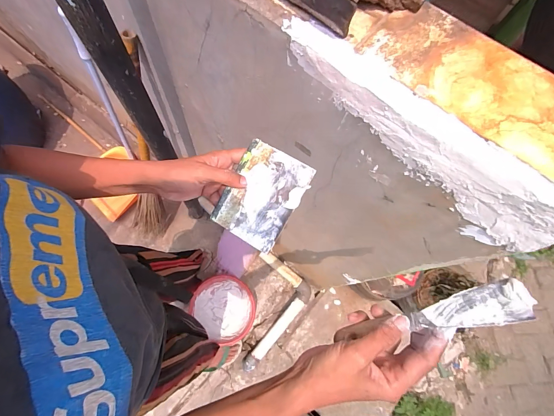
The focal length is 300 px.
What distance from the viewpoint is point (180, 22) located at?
0.44m

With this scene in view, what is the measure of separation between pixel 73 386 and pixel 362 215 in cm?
48.0

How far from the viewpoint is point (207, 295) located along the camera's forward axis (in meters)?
1.23

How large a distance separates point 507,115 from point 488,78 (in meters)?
0.05

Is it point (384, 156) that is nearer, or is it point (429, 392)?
point (384, 156)

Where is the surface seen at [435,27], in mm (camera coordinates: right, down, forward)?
(183, -210, 353)

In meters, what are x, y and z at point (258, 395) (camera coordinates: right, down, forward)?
(-0.019, 0.184, 0.309)

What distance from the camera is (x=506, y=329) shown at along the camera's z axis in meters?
1.51

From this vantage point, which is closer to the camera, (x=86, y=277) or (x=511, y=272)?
(x=86, y=277)

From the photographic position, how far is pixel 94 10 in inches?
14.42

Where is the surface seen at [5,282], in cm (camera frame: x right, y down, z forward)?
(-18.3, 5.0, 19.8)

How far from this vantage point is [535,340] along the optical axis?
1469mm

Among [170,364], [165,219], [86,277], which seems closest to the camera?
[86,277]

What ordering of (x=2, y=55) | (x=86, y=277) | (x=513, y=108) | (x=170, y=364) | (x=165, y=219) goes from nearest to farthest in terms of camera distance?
(x=86, y=277) → (x=513, y=108) → (x=170, y=364) → (x=165, y=219) → (x=2, y=55)

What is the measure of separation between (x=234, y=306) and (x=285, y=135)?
916mm

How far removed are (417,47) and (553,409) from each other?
176.7cm

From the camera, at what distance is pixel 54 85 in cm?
135.7

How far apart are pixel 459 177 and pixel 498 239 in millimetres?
102

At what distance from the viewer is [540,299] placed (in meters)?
1.54

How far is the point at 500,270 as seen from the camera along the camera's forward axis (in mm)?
1500

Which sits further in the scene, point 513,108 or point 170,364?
point 170,364

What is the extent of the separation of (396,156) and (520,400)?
1605mm

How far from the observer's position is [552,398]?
1.39 m
